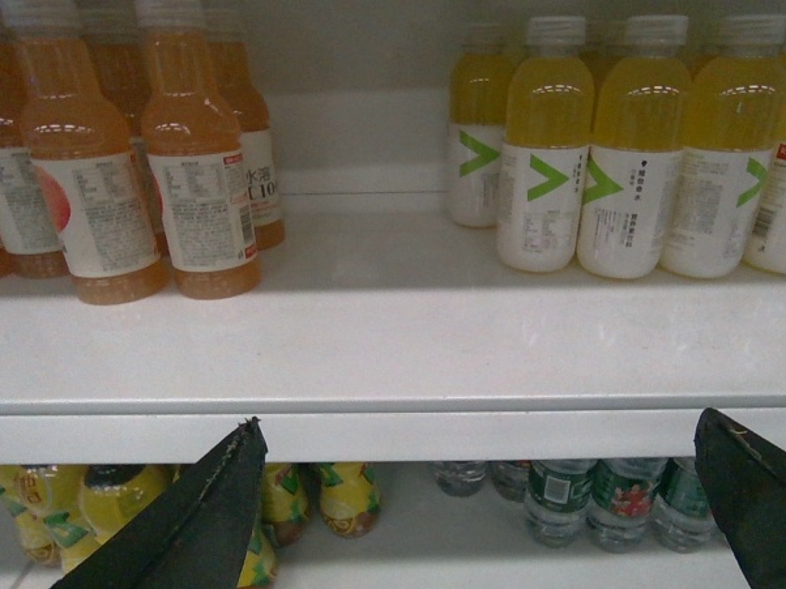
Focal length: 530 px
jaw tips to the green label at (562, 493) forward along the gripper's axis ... 28 centimetres
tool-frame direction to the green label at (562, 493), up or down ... down
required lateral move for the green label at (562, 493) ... right
